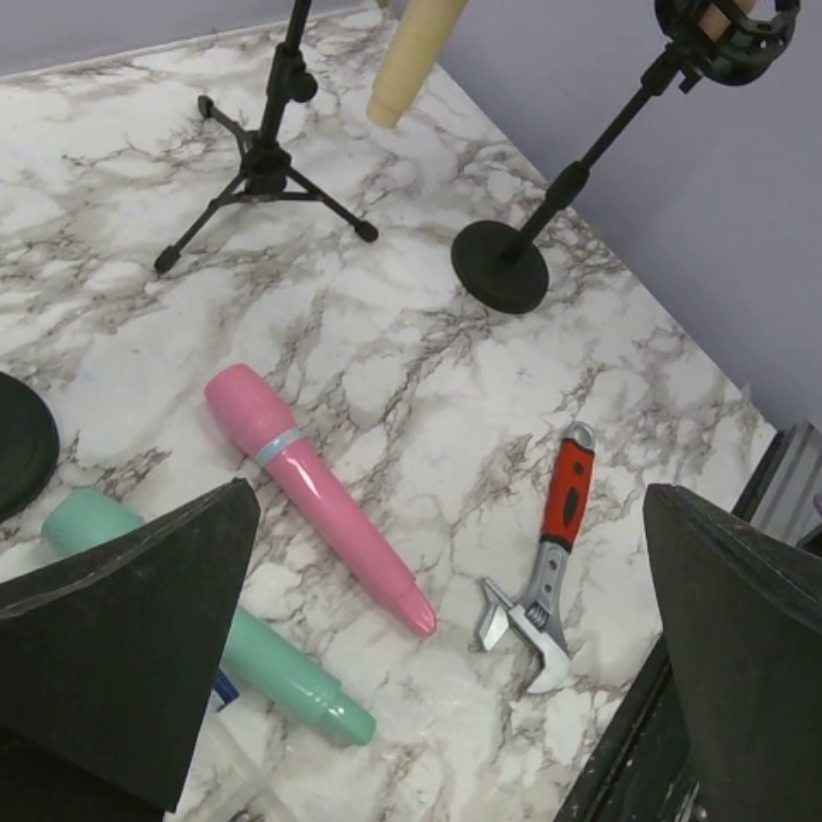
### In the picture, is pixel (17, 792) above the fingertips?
no

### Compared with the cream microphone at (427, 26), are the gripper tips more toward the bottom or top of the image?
bottom

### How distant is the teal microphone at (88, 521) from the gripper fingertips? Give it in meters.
0.326 m

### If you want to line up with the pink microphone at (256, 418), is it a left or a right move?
left

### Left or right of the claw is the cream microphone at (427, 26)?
left

